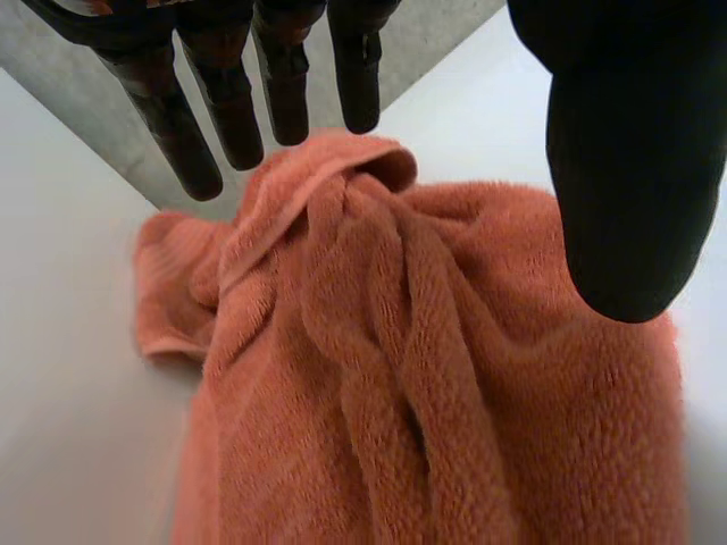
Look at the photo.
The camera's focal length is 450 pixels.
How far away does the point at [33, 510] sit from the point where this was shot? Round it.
Roughly 6 in.
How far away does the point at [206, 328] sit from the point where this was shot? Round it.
Roughly 12 in.
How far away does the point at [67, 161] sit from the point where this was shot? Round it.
Roughly 15 in.
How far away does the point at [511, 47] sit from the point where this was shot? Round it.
Roughly 16 in.
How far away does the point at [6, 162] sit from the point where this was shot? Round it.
Roughly 12 in.
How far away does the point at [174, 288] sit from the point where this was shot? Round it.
Roughly 13 in.
